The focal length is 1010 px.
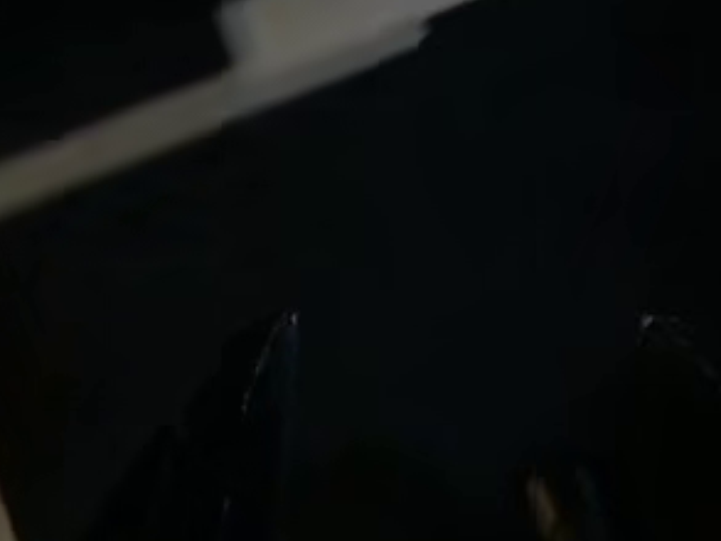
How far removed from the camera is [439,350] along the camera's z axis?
1.893 ft

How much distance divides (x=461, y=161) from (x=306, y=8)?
12.8 cm

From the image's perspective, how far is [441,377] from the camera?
577mm

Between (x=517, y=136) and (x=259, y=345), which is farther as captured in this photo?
(x=517, y=136)

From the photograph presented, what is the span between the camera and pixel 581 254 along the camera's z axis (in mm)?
565

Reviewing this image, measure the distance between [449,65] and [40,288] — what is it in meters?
0.279

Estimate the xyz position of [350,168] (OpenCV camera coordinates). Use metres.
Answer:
(-0.005, -0.060, 0.583)

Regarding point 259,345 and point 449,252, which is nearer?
point 259,345

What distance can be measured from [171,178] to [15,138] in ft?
0.333

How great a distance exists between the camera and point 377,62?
57.9cm

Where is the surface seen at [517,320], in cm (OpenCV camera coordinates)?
(9.0, 2.9, 57.1)

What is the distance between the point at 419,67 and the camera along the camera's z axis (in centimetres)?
57.5

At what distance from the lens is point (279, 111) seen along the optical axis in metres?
0.588

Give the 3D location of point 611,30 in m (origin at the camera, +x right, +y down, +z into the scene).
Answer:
(0.143, -0.136, 0.558)

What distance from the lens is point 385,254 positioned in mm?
580

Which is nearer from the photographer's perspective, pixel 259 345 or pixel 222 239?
pixel 259 345

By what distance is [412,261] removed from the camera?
0.578 metres

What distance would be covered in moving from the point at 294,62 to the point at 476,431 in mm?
239

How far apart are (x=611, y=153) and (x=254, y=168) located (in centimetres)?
20.7

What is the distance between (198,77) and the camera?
0.594 metres

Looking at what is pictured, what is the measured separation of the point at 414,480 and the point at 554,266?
14.7 cm
